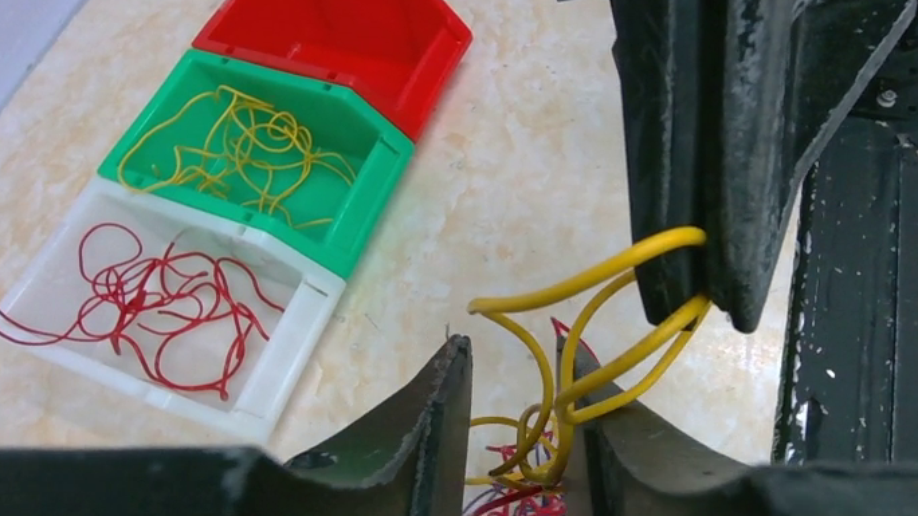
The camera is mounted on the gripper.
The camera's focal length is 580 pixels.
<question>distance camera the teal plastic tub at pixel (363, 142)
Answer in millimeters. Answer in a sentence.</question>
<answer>Looking through the camera, the teal plastic tub at pixel (363, 142) is about 449 millimeters away.</answer>
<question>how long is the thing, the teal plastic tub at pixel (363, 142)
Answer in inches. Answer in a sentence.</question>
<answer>From one end to the other, the teal plastic tub at pixel (363, 142) is roughly 7.3 inches.</answer>
